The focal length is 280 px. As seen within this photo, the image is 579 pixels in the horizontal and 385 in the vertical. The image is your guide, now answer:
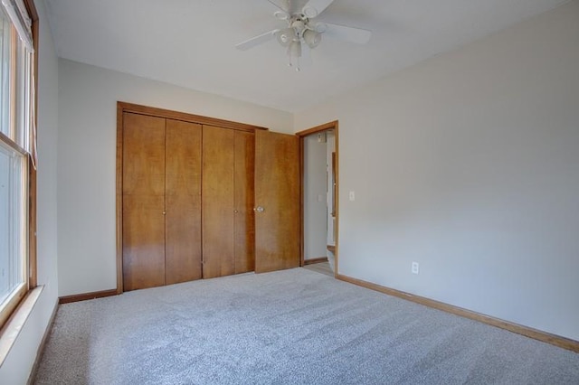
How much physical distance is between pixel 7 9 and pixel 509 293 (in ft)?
12.0

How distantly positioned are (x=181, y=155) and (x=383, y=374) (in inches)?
121

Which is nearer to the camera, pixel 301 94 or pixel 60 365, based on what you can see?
pixel 60 365

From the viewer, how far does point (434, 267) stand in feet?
8.88

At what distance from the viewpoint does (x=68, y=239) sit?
9.18 ft

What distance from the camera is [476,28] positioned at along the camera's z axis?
2273 mm

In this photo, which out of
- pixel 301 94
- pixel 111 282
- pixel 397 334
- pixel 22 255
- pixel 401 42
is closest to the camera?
pixel 22 255

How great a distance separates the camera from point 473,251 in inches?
96.0

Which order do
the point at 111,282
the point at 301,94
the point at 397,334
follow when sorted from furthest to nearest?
the point at 301,94
the point at 111,282
the point at 397,334

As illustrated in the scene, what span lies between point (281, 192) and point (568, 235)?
10.1 feet

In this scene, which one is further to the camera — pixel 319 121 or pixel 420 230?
pixel 319 121

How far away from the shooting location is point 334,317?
2416 millimetres

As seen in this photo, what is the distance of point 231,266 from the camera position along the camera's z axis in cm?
386

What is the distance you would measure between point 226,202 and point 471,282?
292cm

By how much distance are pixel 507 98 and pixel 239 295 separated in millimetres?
3090

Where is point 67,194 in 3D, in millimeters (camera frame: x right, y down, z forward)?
(-2246, 23, 2803)

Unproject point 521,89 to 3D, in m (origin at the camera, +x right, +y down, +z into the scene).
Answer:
(1.84, -0.81, 2.19)

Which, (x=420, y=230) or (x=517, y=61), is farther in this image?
(x=420, y=230)

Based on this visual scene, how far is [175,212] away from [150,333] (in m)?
1.60

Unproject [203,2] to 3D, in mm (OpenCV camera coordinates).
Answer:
(-620, -1366, 1988)

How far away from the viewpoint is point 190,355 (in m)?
1.82

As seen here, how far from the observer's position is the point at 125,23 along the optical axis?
2.25 meters

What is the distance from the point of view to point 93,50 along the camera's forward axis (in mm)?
2656
